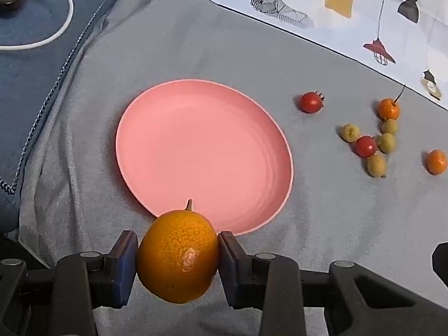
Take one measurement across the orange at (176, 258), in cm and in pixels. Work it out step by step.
Physical size ≈ 3.6 cm
Edge pixels: (145, 286), (213, 227)
Apparent size = √((213 - 145)² + (286 - 227)²) = 90 px
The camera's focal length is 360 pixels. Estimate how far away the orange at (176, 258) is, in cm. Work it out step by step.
Distance from the camera = focal length · physical size / apparent size = 360 · 3.6 / 90 = 14.4 cm
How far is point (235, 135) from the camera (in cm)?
42.3
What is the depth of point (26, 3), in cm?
28.2
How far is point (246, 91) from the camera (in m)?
0.482
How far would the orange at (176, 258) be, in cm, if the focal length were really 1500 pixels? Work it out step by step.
Distance from the camera = focal length · physical size / apparent size = 1500 · 3.6 / 90 = 60.0 cm
